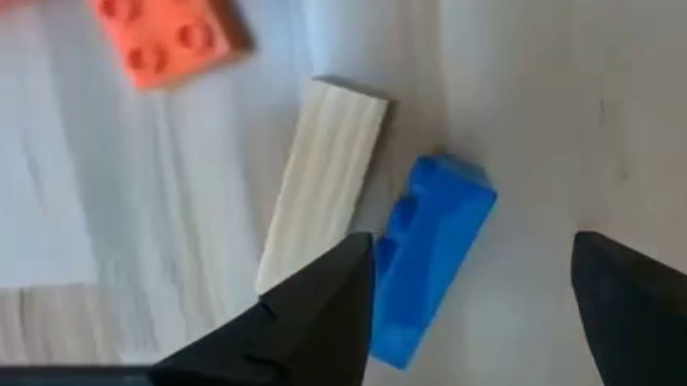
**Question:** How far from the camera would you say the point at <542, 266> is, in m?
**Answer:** 0.201

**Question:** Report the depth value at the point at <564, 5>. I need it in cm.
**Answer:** 17.6

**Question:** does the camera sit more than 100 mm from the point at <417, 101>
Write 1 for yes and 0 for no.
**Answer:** 1

